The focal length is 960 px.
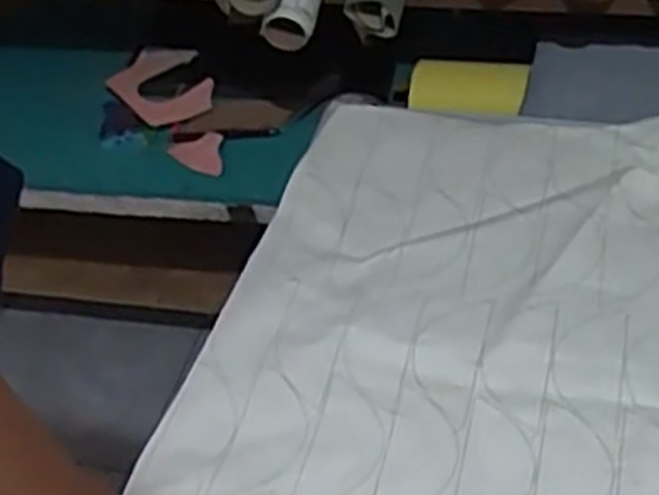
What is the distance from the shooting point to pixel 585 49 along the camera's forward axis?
1114 millimetres

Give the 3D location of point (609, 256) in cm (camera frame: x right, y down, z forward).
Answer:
(24.1, 0.8, 81.2)

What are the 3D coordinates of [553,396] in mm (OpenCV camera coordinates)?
(172, 114, 728)

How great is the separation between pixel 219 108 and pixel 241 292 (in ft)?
1.493

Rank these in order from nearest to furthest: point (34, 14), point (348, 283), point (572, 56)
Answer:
point (348, 283) → point (572, 56) → point (34, 14)

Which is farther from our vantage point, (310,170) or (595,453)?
(310,170)

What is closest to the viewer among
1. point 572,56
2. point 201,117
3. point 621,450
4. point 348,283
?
point 621,450

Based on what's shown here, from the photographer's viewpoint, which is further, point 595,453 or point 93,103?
point 93,103

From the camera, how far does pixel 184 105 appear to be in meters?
1.258

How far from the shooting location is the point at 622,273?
0.802 m

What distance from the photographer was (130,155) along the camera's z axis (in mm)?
1231

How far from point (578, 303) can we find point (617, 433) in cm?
12.4

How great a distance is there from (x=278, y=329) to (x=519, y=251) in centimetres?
21.6

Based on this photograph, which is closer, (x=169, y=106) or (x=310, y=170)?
(x=310, y=170)

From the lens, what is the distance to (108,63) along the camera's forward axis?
4.441ft

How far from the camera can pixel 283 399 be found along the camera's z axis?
756mm

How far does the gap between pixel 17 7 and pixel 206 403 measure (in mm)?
873

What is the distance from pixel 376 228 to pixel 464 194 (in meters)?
0.087

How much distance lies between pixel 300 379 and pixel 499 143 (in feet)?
1.033

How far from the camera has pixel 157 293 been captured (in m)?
1.648

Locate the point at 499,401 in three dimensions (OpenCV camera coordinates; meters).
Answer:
(0.131, 0.117, 0.730)

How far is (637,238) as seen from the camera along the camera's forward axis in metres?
0.827

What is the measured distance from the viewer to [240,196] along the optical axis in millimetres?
1157
